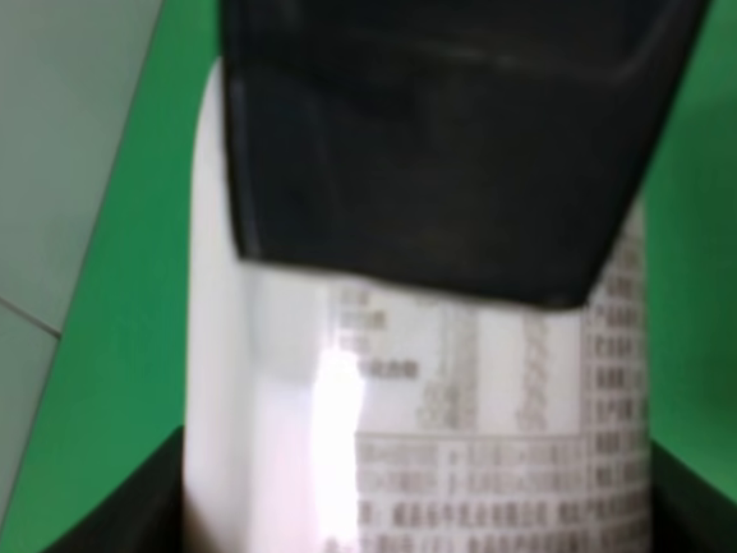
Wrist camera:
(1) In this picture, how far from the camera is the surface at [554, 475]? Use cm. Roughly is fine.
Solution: Looks like 7 centimeters.
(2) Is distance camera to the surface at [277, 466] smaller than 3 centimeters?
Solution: no
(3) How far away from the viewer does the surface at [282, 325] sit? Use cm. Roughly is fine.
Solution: About 7 centimeters from the camera.
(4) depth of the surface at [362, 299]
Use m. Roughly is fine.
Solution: Maybe 0.06 meters.
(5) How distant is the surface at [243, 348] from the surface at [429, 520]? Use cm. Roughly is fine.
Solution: My estimate is 2 centimeters.
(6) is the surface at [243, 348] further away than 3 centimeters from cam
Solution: yes
